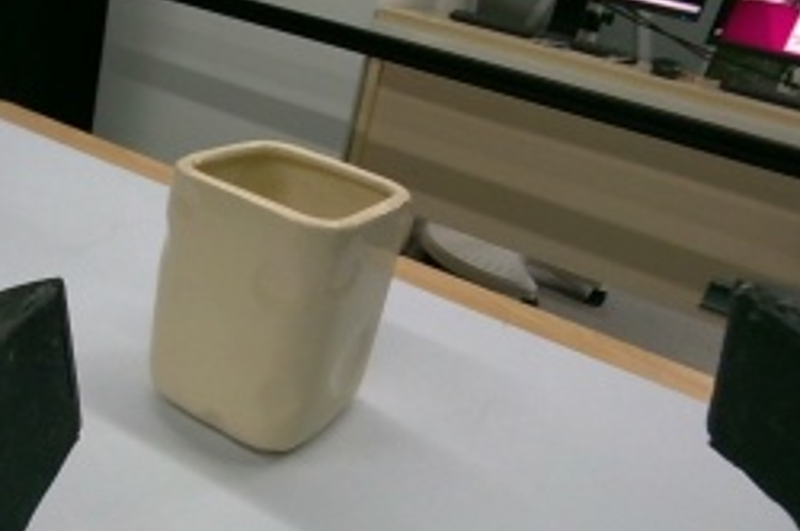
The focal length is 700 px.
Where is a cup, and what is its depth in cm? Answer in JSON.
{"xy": [289, 222], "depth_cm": 24.1}
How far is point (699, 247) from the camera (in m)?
1.30
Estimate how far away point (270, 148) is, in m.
0.32
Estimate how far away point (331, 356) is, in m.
0.27
